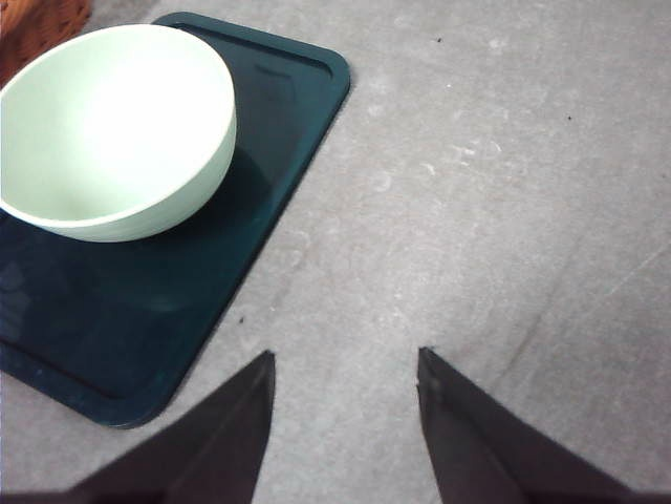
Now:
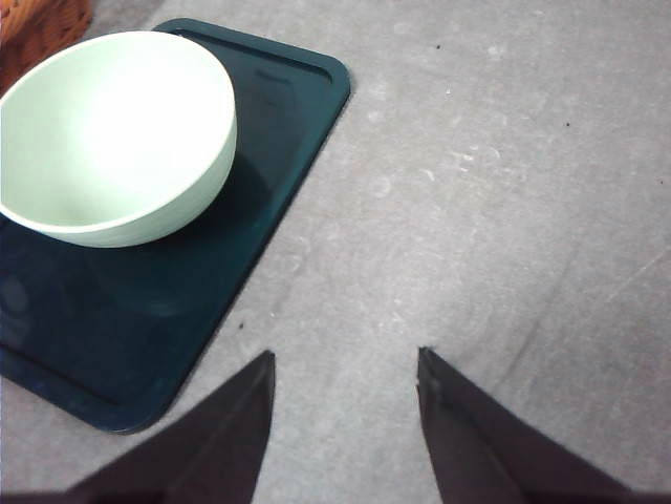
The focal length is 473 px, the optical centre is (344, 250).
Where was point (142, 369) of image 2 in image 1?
[142, 363]
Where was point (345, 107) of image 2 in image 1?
[345, 101]
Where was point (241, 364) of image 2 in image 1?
[242, 359]
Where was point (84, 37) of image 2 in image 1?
[83, 30]
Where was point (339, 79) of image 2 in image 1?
[339, 73]
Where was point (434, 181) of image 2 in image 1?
[435, 175]
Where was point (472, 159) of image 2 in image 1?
[473, 153]
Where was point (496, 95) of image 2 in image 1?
[497, 88]
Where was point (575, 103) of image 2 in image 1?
[576, 97]
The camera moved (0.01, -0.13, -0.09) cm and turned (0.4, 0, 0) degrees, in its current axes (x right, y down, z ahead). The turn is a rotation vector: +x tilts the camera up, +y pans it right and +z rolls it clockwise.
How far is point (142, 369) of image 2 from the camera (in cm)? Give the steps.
Same point in image 1: (142, 363)
Lens distortion: small
Without the rotation = (142, 363) rotated by (-0.4, 0, 0) degrees = (142, 366)
Disparity in y = 366 − 369 = -3 px, too small to triangulate
Depth by eye ≈ 24.7 cm
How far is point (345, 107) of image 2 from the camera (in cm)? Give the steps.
Same point in image 1: (345, 101)
Lens distortion: small
Without the rotation = (345, 101) rotated by (-0.4, 0, 0) degrees = (345, 105)
Disparity in y = 105 − 107 = -2 px, too small to triangulate
Depth by eye ≈ 32.2 cm
